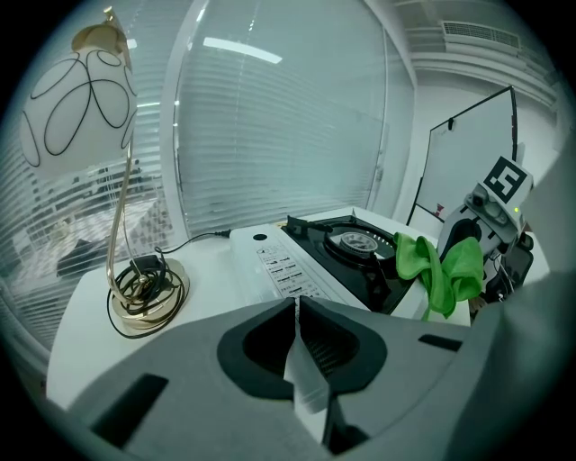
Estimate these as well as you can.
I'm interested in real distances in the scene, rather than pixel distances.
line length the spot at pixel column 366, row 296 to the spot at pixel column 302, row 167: 47.1 centimeters.
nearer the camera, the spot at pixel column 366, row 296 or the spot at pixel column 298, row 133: The spot at pixel column 366, row 296.
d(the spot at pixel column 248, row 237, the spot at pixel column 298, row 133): 40.7 centimeters.
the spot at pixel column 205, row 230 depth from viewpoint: 36.9 centimeters.
